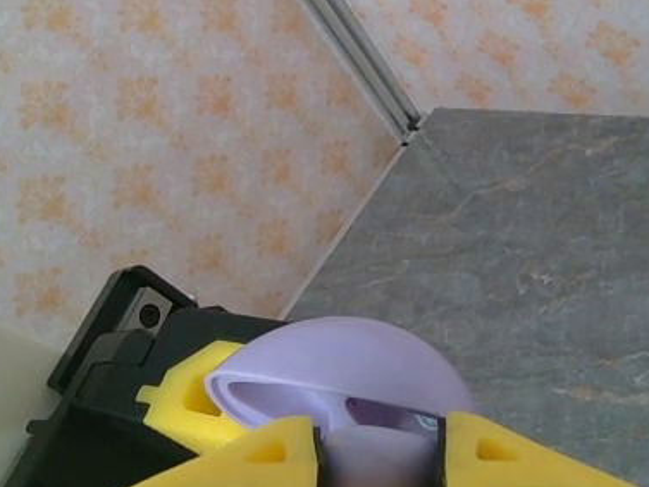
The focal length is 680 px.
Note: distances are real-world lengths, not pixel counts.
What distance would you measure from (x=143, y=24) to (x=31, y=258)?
0.27 m

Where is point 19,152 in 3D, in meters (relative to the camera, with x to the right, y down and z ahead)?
(-0.298, -0.091, 0.683)

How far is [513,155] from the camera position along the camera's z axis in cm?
76.1

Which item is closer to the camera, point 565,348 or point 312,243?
point 565,348

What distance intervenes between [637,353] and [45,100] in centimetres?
60.0

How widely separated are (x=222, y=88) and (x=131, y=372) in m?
0.69

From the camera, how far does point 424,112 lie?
0.95 m

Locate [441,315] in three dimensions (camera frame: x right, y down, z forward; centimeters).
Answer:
(11.9, 7.2, 67.8)

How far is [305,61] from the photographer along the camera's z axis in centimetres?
86.5

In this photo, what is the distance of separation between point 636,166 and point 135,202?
53.5cm

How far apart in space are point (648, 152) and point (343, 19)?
41.7 centimetres

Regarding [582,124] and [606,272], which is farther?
[582,124]

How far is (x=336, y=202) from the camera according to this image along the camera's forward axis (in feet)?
3.08

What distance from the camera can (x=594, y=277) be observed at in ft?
1.95

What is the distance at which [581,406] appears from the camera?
20.91 inches

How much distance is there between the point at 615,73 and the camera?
657 mm

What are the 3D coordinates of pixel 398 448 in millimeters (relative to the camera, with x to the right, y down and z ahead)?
(10, 27, 89)

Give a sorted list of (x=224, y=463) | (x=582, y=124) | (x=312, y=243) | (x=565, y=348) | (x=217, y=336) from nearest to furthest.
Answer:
(x=224, y=463) < (x=217, y=336) < (x=565, y=348) < (x=582, y=124) < (x=312, y=243)

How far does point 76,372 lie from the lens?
15.7 cm

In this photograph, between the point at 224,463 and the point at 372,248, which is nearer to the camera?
the point at 224,463

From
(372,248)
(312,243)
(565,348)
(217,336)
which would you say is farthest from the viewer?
(312,243)

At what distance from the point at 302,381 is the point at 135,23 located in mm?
702

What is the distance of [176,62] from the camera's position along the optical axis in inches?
29.97
